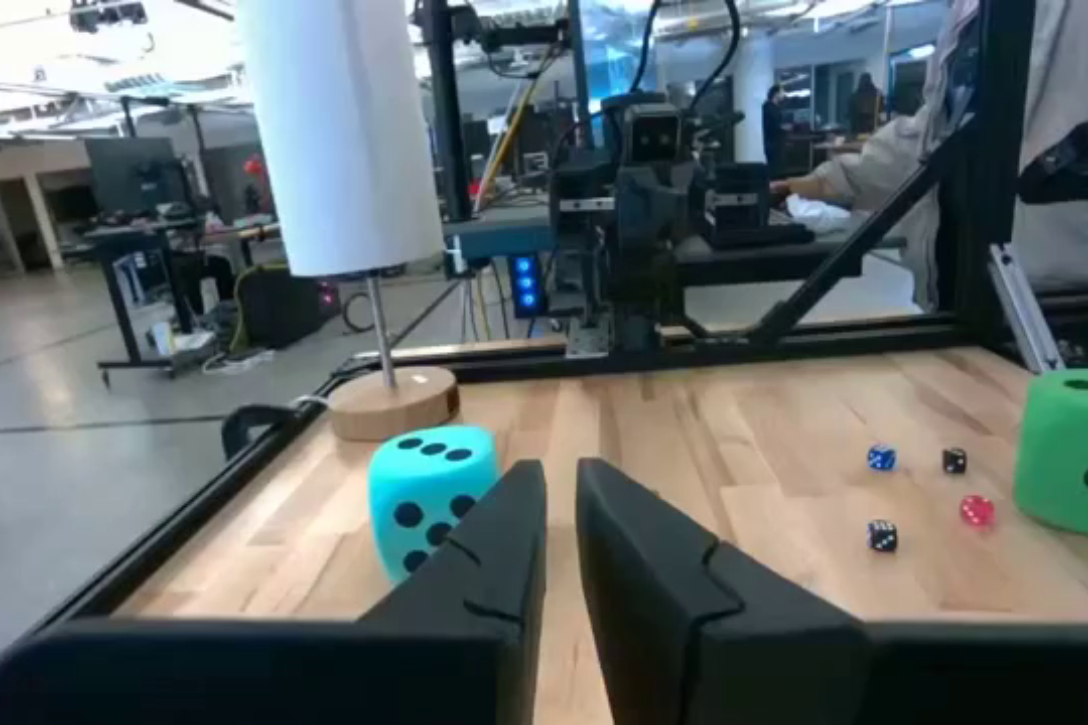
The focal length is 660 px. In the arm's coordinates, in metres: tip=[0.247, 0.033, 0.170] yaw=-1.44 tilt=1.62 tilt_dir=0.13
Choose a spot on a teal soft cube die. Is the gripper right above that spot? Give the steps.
Teal soft cube die: pixel (436, 466)
Spot straight below the gripper: below the image
Gap right in the image ≈ -0.067 m
Gap up in the image ≈ 0.257 m
Image right, in the arm's axes = (cos(yaw), sin(yaw)) = (cos(-1.44), sin(-1.44)) = (0.130, -0.991)
Image up, in the arm's axes = (-sin(yaw), cos(yaw)) = (0.991, 0.130)
Move = gap right · image right + gap up · image up = -0.067 · (0.130, -0.991) + 0.257 · (0.991, 0.130) = (0.246, 0.100) m
New position = tip + move = (0.247, 0.033) + (0.246, 0.100) = (0.493, 0.133) m
Length of the move = √(0.246² + 0.100²) = 0.266 m
Lined up (within 0.02 m)? 0.266 ≥ 0.02, so no
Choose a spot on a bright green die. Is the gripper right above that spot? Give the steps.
Bright green die: pixel (1080, 440)
Spot straight below the gripper: below the image
Gap right in the image ≈ 0.303 m
Gap up in the image ≈ 0.243 m
Image right, in the arm's axes = (cos(yaw), sin(yaw)) = (cos(-1.44), sin(-1.44)) = (0.130, -0.991)
Image up, in the arm's axes = (-sin(yaw), cos(yaw)) = (0.991, 0.130)
Move = gap right · image right + gap up · image up = 0.303 · (0.130, -0.991) + 0.243 · (0.991, 0.130) = (0.280, -0.269) m
New position = tip + move = (0.247, 0.033) + (0.280, -0.269) = (0.527, -0.236) m
Length of the move = √(0.280² + (-0.269)²) = 0.388 m
Lined up (within 0.02 m)? 0.388 ≥ 0.02, so no
